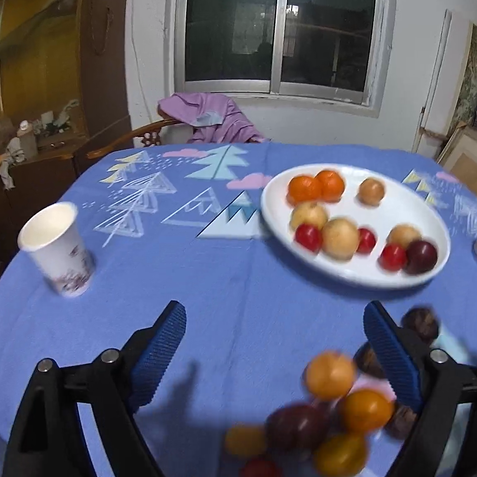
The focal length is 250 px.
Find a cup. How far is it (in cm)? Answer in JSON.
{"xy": [58, 238], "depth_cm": 16.8}
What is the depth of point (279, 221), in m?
0.305
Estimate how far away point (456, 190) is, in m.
0.460
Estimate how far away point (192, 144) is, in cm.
52.7
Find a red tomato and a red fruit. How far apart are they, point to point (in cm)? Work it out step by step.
Red tomato: pixel (368, 240), depth ≈ 27.2 cm
Red fruit: pixel (393, 257), depth ≈ 25.2 cm
Gap in the image plane ≈ 2.9 cm
Depth gap = 27.2 − 25.2 = 2.0 cm
Straight-line distance = √(gap in the image plane² + depth gap²) = √(2.9² + 2.0²) = 3.5 cm
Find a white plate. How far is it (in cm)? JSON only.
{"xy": [400, 205], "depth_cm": 36.9}
